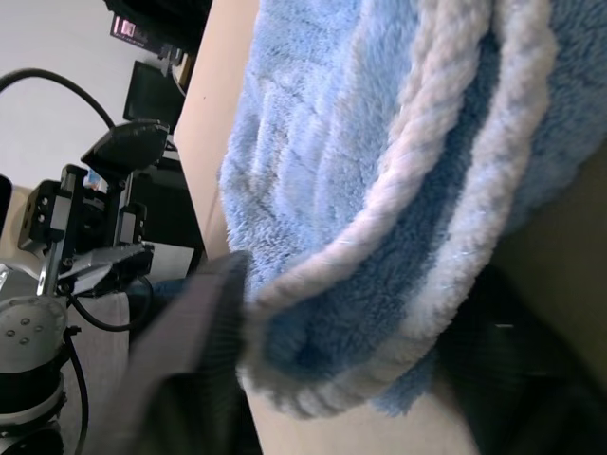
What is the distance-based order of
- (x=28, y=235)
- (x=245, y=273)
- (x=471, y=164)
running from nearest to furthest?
(x=471, y=164)
(x=245, y=273)
(x=28, y=235)

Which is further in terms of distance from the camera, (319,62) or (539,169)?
(319,62)

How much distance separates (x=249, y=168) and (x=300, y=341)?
8.1 centimetres

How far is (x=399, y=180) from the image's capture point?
0.213 feet

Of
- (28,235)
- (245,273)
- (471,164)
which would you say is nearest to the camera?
(471,164)

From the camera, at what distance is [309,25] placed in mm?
118

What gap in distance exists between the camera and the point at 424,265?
6.6 centimetres

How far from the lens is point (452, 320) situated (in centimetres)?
6.5

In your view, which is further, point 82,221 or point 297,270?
point 82,221

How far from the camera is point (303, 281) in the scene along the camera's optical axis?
0.234 feet

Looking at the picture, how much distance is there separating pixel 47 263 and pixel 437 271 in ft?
0.75

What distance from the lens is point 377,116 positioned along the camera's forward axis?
7.8 cm

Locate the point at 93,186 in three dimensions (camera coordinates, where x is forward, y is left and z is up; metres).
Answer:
(0.226, 0.124, 0.025)

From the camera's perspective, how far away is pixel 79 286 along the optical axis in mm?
222

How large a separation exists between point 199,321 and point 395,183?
4.2 cm

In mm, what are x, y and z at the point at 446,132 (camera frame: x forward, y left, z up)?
(62, -25, 16)

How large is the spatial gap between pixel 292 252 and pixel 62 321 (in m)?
0.27

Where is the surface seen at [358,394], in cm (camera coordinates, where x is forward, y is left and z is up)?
(7.1, -1.2, -3.2)

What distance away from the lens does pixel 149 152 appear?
20.9 cm

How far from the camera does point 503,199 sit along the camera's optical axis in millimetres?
58

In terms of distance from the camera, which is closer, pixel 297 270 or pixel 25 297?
pixel 297 270

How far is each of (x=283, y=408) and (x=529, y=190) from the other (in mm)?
64
